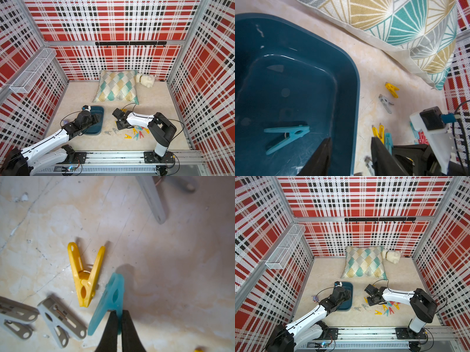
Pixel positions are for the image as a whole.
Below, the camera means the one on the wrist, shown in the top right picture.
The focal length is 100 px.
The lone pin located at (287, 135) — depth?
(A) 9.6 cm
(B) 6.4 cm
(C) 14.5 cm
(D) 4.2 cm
C
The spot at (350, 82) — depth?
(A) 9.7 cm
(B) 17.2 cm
B
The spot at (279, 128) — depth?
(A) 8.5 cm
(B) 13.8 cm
B
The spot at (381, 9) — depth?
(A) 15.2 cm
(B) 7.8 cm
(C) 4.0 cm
A
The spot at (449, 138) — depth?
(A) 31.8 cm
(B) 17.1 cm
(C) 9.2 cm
B
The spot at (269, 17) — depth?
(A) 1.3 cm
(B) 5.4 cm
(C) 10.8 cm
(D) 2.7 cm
C
